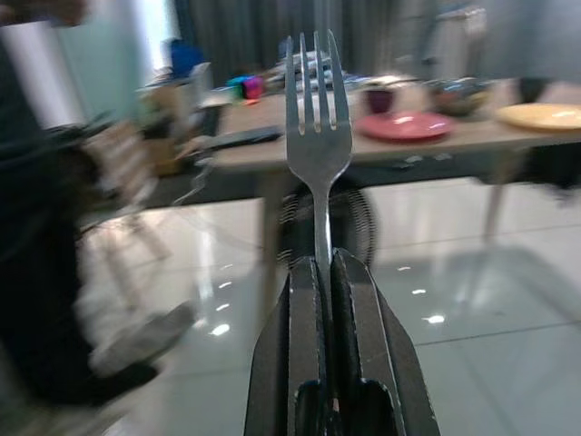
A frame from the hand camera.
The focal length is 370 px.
- The fork located at (319, 154) is how far from the camera?
- Looks like 5.0 in.
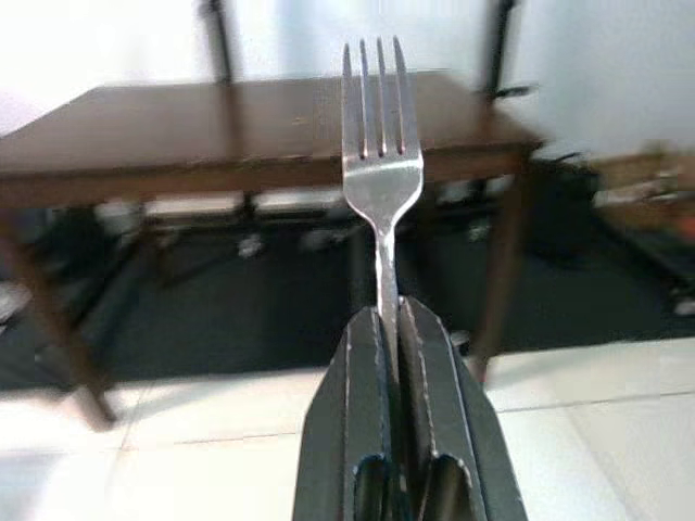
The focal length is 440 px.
- Point (353, 360) is how far from the camera?
- Looks like 3.3 in.
